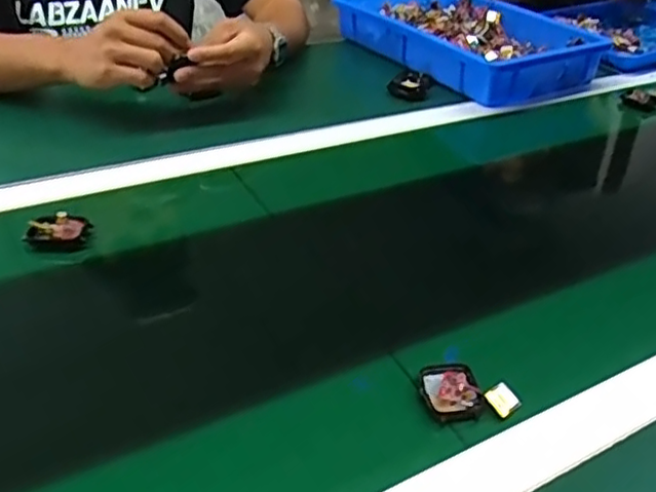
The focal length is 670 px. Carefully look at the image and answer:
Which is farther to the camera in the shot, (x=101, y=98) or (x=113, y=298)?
(x=113, y=298)

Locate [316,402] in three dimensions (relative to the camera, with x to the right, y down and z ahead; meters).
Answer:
(-0.006, 0.098, 0.430)

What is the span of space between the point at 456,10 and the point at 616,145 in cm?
144.6

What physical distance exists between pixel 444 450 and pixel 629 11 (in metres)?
1.150

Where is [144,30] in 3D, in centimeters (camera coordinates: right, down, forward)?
(-18.5, -22.0, 70.5)

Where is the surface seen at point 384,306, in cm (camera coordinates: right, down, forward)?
(14.0, 14.8, 164.8)

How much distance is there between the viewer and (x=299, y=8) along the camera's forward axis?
970mm

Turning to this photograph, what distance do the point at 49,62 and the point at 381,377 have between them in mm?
522

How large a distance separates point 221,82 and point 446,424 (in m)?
0.484

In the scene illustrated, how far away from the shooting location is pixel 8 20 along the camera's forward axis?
0.974 meters

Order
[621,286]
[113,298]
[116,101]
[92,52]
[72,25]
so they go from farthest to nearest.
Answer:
[113,298], [72,25], [116,101], [92,52], [621,286]

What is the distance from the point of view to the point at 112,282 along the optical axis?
1.121 metres

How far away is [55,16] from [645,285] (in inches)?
33.58

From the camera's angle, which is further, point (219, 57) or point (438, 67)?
point (438, 67)

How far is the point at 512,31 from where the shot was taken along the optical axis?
3.473 ft

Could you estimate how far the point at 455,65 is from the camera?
0.865 m

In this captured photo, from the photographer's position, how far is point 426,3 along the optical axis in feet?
3.664

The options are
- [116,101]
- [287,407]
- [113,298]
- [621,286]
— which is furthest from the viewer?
[113,298]

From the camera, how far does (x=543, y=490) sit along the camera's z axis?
1.251ft

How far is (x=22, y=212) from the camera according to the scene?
0.666m

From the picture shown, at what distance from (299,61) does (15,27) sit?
38.9cm

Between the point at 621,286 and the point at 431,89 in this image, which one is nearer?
the point at 621,286

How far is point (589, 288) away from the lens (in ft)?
1.774
